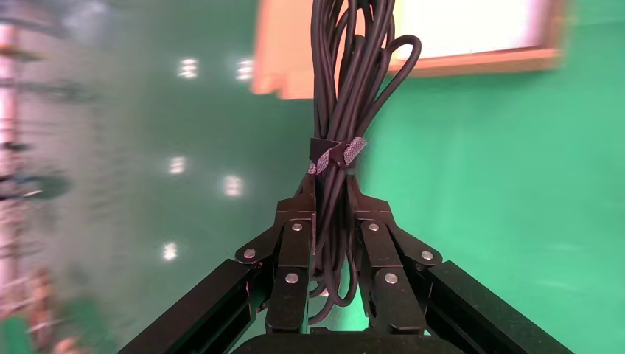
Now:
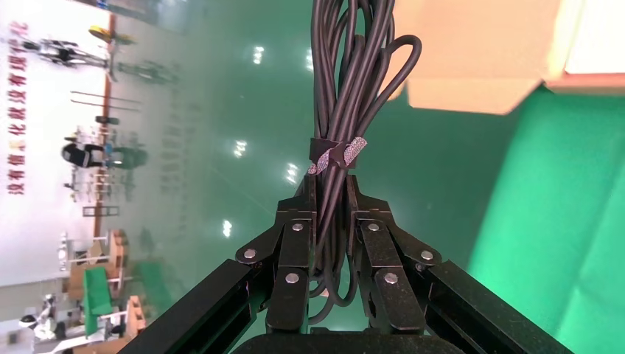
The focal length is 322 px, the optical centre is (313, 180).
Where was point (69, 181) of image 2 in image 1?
out of view
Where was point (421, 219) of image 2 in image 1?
hidden
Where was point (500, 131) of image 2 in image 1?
hidden
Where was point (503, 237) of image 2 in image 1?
hidden
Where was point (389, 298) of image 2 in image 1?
on the gripper
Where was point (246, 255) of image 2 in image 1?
on the gripper
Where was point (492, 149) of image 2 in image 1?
hidden
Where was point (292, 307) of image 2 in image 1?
on the gripper
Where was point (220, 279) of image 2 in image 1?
on the gripper
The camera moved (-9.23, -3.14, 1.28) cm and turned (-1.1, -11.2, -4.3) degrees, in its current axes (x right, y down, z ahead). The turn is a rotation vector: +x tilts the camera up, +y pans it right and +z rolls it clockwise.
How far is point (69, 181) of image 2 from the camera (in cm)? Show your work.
Same point in image 1: out of view, so can't triangulate
Depth ≈ 364.7 cm
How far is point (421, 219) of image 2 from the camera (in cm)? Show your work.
Same point in image 1: hidden, so can't triangulate
Depth ≈ 50.0 cm
